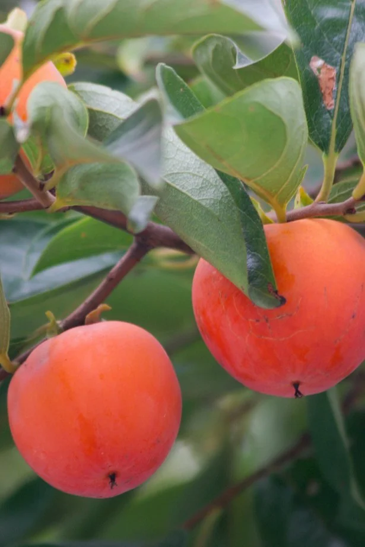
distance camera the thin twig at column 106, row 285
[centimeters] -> It's about 47.2 cm away.
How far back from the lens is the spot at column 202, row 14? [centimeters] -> The spot at column 202, row 14 sits about 32.8 cm away.
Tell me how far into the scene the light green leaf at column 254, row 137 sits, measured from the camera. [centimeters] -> The camera is 36.7 cm from the light green leaf at column 254, row 137.
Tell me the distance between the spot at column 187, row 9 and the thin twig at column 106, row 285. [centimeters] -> Around 17.0 cm.
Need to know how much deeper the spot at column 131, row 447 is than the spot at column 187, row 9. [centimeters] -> The spot at column 131, row 447 is 8.2 cm farther back.
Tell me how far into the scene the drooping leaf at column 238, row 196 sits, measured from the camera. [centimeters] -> Somewhere near 39.6 cm.
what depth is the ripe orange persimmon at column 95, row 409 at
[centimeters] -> The depth is 40.6 cm.
